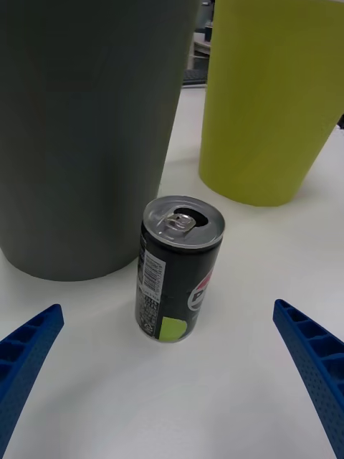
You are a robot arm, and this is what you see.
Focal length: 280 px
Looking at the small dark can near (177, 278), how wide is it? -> 4.8 centimetres
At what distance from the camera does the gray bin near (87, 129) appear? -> 16.2 centimetres
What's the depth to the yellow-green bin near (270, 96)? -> 29.8 centimetres
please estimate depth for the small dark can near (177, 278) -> 17.3 centimetres
